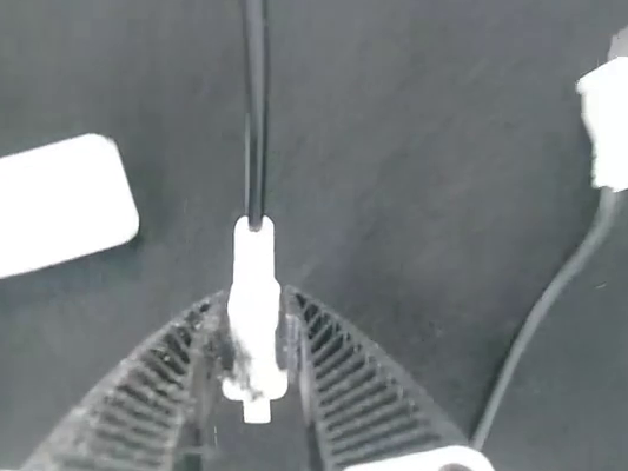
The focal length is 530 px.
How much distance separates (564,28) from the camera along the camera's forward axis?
7.18 inches

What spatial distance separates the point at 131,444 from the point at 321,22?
13.7cm

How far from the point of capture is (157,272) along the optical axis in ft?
0.56

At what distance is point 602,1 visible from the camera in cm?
18.3

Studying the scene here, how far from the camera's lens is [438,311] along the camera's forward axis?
7.27 inches

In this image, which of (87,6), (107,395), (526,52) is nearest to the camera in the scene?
(107,395)

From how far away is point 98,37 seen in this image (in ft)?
0.53

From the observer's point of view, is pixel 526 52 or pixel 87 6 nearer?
pixel 87 6

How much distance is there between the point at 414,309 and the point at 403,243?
0.90 inches

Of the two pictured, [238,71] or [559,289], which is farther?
[559,289]

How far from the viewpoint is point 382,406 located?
0.305ft

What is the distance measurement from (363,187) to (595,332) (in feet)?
0.32

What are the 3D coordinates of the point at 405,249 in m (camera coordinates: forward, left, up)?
(0.181, -0.031, -0.005)

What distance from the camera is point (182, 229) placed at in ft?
0.56

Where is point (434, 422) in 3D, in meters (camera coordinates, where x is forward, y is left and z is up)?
(0.089, -0.020, -0.031)

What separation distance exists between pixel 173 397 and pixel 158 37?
0.12 metres

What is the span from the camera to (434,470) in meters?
0.08

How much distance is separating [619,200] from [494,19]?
0.08 meters

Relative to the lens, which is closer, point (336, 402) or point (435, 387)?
point (336, 402)

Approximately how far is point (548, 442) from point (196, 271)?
0.14 meters

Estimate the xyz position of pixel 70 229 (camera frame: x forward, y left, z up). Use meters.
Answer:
(0.147, 0.068, 0.002)

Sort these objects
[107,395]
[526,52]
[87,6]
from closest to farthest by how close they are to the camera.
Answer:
1. [107,395]
2. [87,6]
3. [526,52]

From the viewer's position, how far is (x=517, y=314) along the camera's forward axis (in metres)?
0.19
